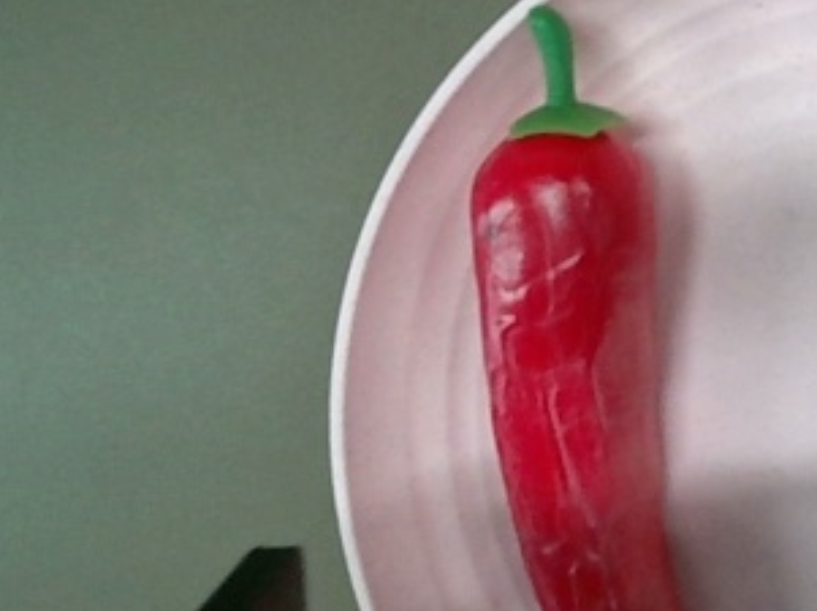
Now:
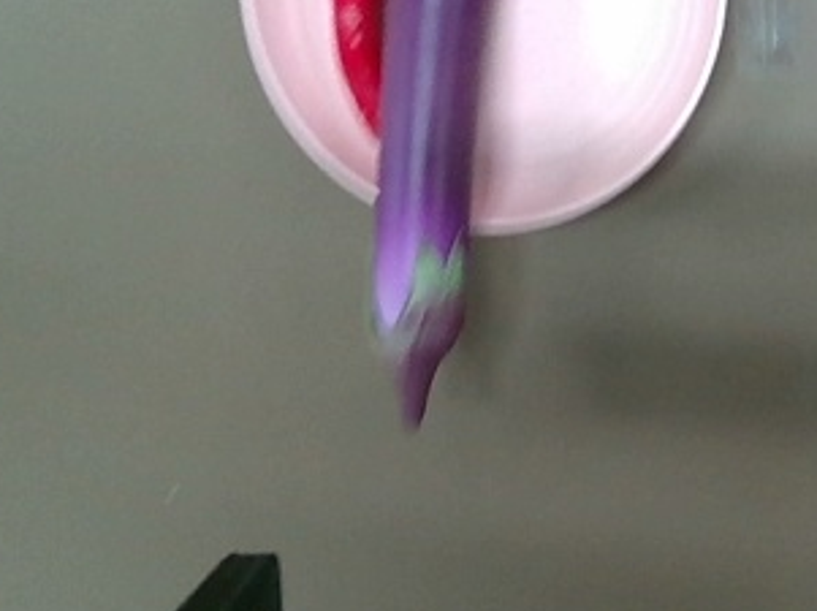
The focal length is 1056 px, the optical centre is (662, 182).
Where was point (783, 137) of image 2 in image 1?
out of view
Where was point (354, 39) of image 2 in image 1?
out of view
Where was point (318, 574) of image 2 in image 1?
out of view
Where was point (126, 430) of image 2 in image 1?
out of view
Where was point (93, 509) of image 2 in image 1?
out of view
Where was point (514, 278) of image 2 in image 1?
out of view
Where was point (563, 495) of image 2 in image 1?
out of view
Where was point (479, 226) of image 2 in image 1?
out of view
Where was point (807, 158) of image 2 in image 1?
out of view
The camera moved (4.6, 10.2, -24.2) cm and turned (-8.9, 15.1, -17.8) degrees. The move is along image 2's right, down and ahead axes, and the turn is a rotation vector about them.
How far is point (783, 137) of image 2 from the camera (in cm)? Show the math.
In image 1: out of view, so can't triangulate
Estimated depth ≈ 43.4 cm
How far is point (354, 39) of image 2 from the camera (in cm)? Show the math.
In image 1: out of view, so can't triangulate
Estimated depth ≈ 42.0 cm
